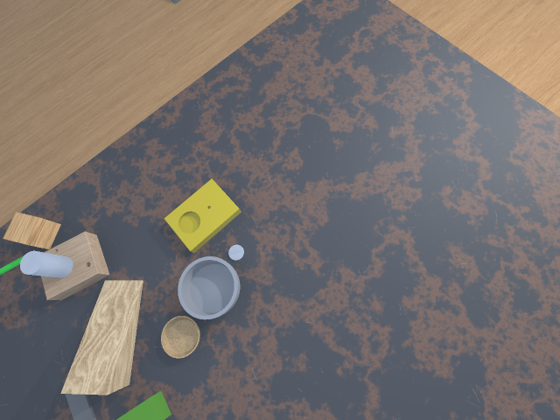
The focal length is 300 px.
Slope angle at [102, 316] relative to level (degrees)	19°
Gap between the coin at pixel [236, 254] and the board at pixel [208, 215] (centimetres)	3.2 centimetres
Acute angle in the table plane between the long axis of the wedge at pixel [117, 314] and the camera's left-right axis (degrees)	90°
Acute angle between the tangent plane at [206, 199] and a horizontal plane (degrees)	0°
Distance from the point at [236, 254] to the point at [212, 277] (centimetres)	4.8 centimetres
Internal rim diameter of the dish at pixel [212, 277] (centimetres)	7.3 centimetres
